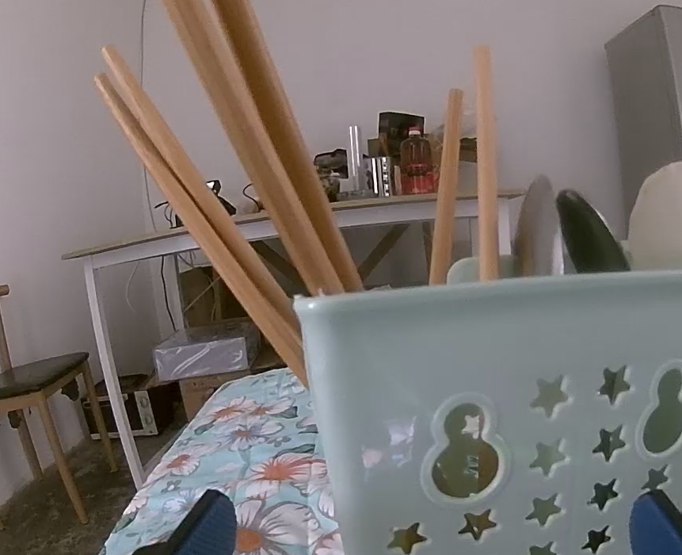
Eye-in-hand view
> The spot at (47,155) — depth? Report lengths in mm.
The camera is 1714 millimetres from the spot at (47,155).
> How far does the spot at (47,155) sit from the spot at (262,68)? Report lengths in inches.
roughly 82.2 inches
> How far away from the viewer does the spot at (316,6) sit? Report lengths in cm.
226.6 centimetres from the camera.
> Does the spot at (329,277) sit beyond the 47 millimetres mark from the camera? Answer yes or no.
Yes.
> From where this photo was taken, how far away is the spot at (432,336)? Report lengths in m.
0.099 metres.
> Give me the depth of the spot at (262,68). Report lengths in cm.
8.7 centimetres or so.
